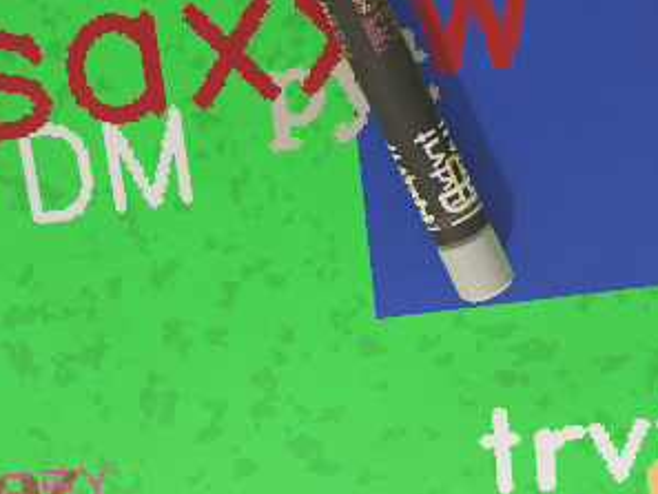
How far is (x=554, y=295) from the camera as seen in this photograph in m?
0.25

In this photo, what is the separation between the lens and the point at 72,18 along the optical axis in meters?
0.24

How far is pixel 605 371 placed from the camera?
258 mm

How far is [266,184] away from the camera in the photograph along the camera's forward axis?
0.25 m
